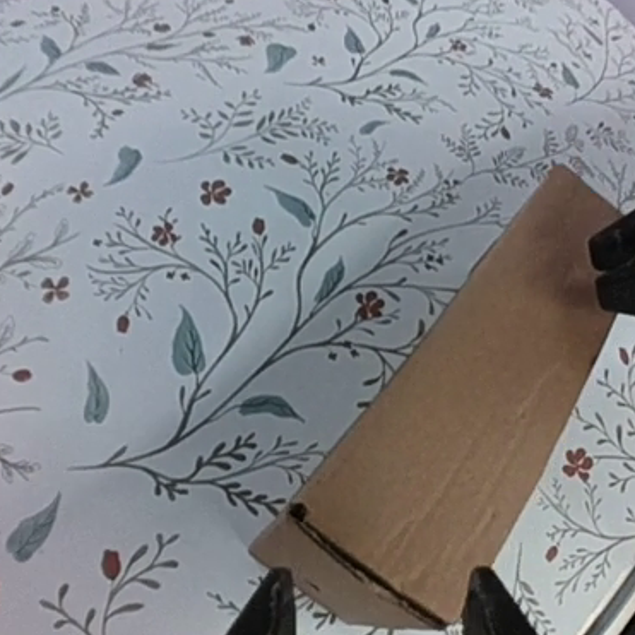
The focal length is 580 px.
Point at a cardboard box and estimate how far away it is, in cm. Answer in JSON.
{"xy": [416, 498], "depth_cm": 14.7}
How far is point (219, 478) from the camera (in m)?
0.218
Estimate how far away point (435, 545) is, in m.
0.142
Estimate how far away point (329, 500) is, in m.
0.140
